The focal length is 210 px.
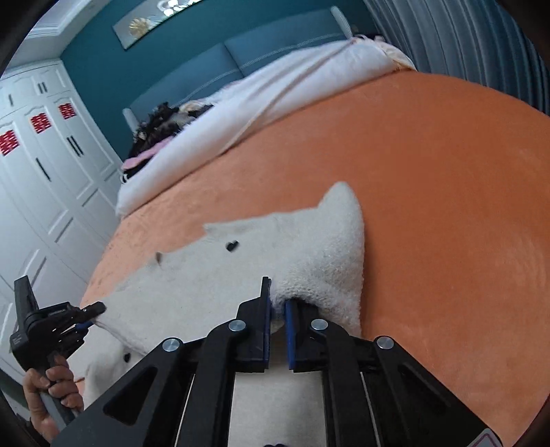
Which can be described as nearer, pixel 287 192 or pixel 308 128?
pixel 287 192

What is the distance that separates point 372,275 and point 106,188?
206.0cm

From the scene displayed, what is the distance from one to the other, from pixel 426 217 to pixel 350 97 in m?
0.682

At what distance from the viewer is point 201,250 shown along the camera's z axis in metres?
0.331

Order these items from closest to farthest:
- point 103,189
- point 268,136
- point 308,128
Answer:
point 308,128
point 268,136
point 103,189

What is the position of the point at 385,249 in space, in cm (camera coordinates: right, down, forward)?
(11.3, 1.9, 20.0)

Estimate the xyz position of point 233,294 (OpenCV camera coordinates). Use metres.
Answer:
(-0.049, 0.073, 0.235)

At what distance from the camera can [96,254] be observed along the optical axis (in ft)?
3.723

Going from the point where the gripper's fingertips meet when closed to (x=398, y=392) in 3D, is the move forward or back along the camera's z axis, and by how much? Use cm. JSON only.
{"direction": "back", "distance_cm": 8.5}

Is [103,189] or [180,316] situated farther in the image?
[103,189]

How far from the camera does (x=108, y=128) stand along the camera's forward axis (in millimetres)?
1403

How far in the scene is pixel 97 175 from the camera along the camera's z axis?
52.12 inches

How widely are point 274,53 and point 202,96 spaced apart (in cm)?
65.7

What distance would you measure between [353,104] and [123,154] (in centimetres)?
210.6

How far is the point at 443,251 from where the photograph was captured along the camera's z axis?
0.162 metres

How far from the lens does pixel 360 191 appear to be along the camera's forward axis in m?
0.278

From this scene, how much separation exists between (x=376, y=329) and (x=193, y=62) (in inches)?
73.59

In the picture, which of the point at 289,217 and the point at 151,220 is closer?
the point at 289,217

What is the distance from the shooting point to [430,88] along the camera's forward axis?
0.475 meters

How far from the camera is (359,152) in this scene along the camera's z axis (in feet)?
1.160

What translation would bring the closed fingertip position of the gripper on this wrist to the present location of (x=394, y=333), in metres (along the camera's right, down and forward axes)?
(0.094, 0.047, 0.010)

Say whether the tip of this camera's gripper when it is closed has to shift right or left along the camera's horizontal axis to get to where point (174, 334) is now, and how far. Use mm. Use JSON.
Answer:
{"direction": "left", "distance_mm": 132}

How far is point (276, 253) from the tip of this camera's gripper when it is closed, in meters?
0.118

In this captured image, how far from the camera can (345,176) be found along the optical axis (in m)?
0.317

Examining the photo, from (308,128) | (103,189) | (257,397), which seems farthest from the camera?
(103,189)

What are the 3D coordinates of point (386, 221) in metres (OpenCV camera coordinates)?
(0.126, -0.011, 0.223)

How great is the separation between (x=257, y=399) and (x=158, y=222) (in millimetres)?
565
